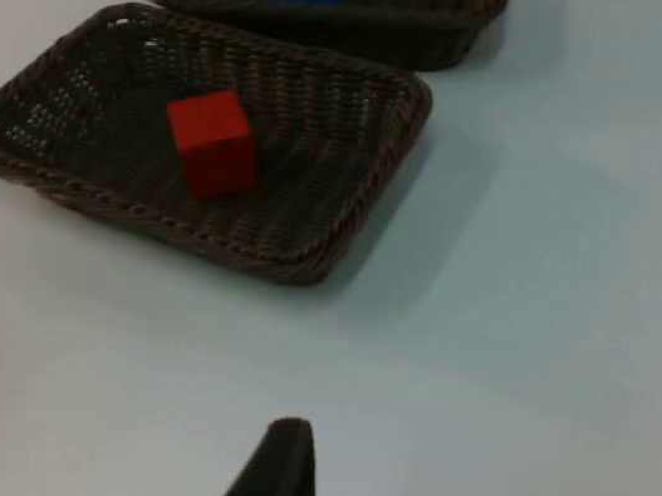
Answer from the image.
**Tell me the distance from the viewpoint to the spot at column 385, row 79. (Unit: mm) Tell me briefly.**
533 millimetres, roughly.

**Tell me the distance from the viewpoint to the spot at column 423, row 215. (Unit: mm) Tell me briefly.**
534 millimetres, roughly.

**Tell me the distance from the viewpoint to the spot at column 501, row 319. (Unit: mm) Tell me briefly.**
471 millimetres, roughly.

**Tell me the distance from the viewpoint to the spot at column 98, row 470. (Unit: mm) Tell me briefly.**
425 millimetres, roughly.

